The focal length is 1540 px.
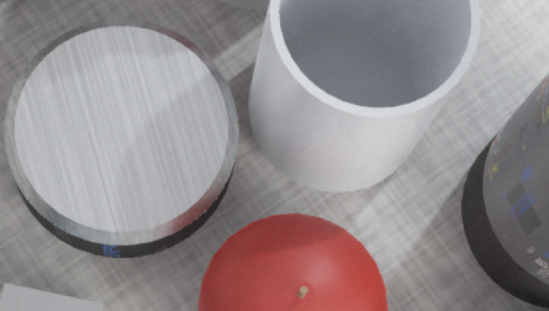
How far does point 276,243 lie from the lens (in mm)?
530

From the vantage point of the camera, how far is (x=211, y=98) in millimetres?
563

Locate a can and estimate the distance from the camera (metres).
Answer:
(121, 137), 0.557 metres

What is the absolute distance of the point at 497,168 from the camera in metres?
0.535

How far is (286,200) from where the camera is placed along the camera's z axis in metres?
0.592

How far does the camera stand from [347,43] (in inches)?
23.83

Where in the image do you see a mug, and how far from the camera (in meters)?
(364, 46), 0.606 meters

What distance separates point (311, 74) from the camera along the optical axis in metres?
0.601

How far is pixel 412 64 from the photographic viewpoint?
0.595 m

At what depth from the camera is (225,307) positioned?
0.528 m
